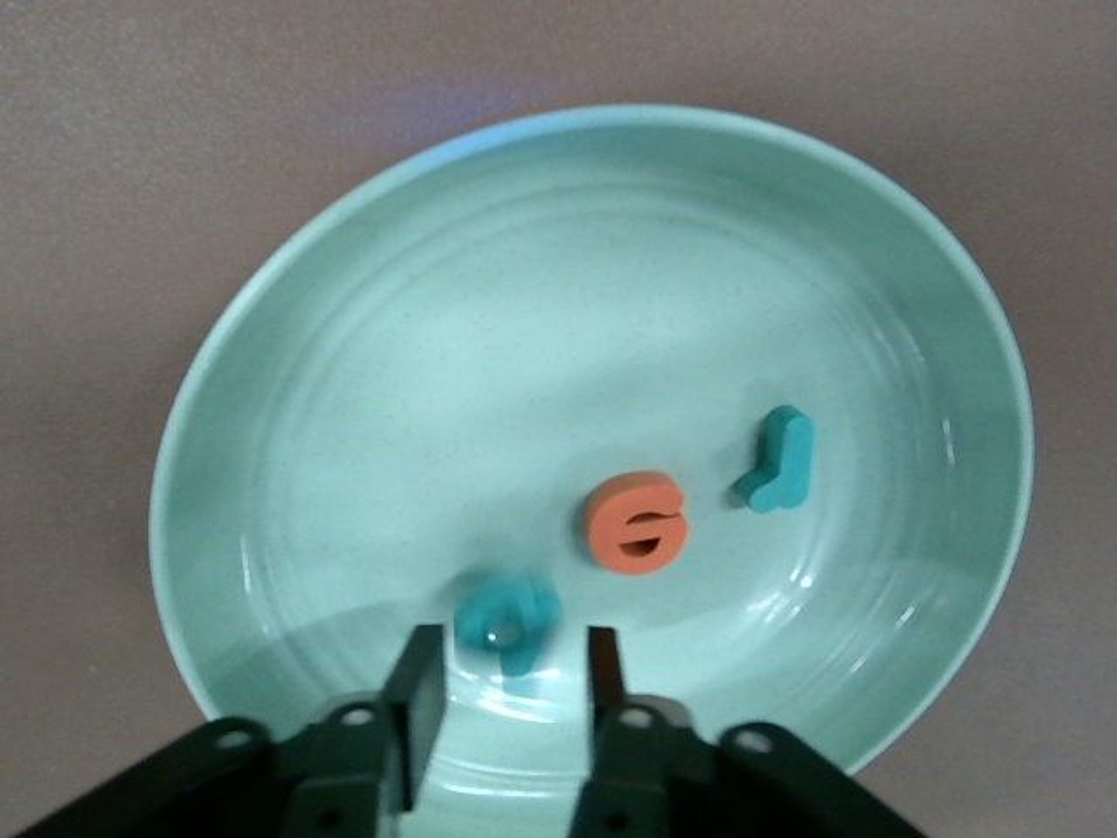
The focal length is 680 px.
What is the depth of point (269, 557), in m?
0.159
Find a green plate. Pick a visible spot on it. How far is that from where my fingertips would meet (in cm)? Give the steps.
Where the fingertips would meet: at (518, 667), depth ≈ 16.4 cm
Green plate: at (526, 262), depth ≈ 14.6 cm
Ahead = object depth - fingertip depth = 14.6 - 16.4 = -1.8 cm
Right of the fingertips ≈ 0.3 cm
Down from the fingertips ≈ -9.4 cm
Straight-line distance = sqrt(ahead^2 + right^2 + down^2) = sqrt((-1.8)^2 + 0.3^2 + (-9.4)^2) = 9.6 cm
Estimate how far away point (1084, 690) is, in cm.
22.5
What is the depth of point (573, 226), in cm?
14.4
